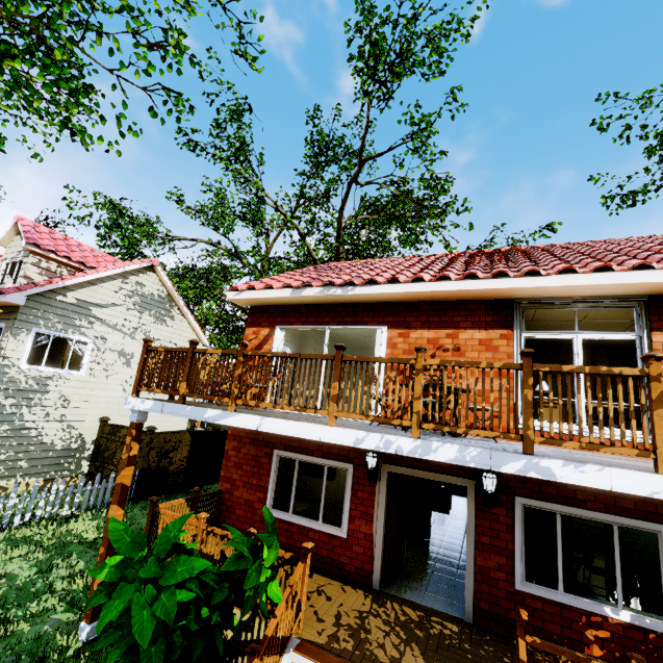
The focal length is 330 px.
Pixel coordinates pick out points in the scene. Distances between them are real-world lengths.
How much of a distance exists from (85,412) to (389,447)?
45.1 ft

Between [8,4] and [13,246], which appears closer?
[8,4]

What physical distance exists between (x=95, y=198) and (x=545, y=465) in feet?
129

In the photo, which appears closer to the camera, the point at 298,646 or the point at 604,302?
the point at 298,646

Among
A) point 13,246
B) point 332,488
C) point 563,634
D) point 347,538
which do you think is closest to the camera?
point 563,634

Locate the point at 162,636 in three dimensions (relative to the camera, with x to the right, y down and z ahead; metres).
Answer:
(-1.96, 3.54, 3.88)

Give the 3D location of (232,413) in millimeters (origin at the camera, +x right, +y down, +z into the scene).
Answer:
(-1485, 1234, 5000)

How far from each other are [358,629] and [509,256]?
8.85 meters

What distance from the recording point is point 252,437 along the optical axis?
8256 millimetres

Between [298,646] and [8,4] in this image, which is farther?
[8,4]

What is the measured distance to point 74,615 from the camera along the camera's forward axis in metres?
5.74

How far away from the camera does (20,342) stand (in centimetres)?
1111

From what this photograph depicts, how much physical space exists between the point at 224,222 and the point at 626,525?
27922 millimetres

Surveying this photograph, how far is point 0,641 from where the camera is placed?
16.7ft

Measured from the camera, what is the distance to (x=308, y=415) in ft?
22.7

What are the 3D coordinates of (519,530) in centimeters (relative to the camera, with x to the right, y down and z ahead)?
(317, 335, 561)

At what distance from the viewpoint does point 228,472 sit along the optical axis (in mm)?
8305

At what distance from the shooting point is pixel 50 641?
5.17 metres

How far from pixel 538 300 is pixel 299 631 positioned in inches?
268

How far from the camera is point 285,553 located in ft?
17.2

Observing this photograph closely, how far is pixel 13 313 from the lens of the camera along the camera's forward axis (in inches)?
439

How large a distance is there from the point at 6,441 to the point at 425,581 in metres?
13.2

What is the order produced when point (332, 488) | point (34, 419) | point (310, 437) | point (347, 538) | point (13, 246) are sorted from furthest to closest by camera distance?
point (13, 246), point (34, 419), point (332, 488), point (347, 538), point (310, 437)
